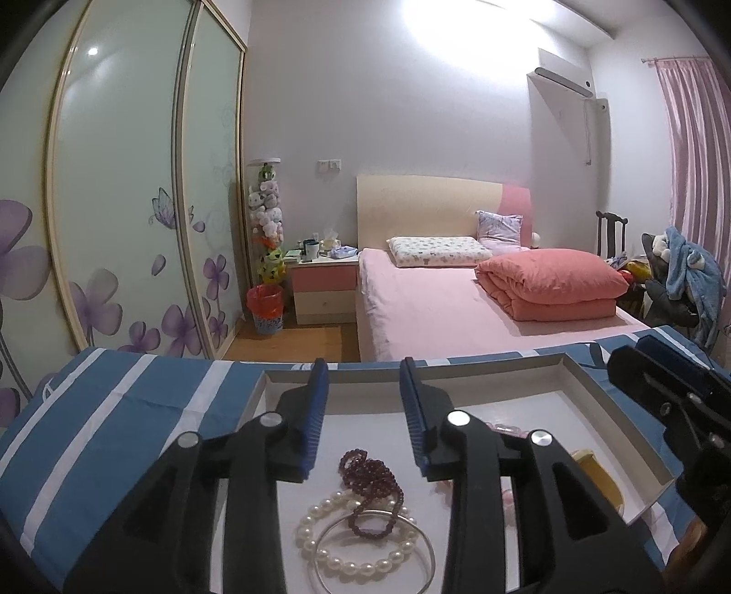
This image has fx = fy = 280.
The distance between the lens and the point at 217,104 is 131 cm.
In camera coordinates, the point at 241,377 has a depth of 29 cm.
Comparing the point at 274,265 with the point at 133,366, the nearer to the camera is the point at 133,366.
The point at 204,140 has a depth from the camera of 125 cm.
Judging by eye, the point at 183,367 is 29 cm from the camera.
